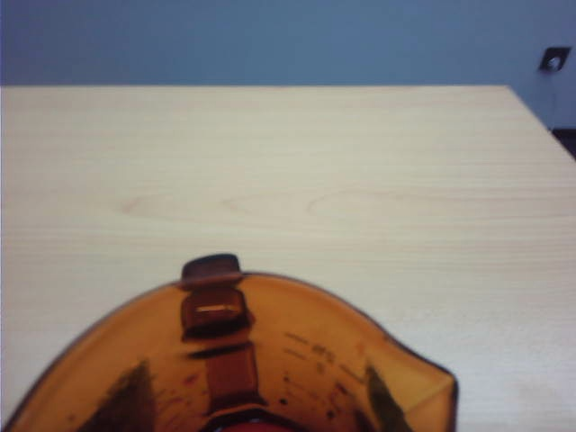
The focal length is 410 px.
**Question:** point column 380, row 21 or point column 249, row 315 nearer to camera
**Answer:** Point column 249, row 315

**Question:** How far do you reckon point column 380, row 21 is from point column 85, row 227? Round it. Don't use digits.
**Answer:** One hundred thirty-five centimetres

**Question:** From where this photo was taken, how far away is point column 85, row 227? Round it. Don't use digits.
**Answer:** Twenty-seven centimetres

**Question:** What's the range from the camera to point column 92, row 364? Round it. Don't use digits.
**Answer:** Seven centimetres

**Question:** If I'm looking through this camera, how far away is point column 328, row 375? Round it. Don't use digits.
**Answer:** Seven centimetres

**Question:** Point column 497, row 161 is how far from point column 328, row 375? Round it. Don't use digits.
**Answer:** Thirty-one centimetres

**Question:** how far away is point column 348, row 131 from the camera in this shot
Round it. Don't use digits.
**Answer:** Thirty-six centimetres

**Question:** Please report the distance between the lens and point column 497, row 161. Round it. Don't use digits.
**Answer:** Thirty-three centimetres

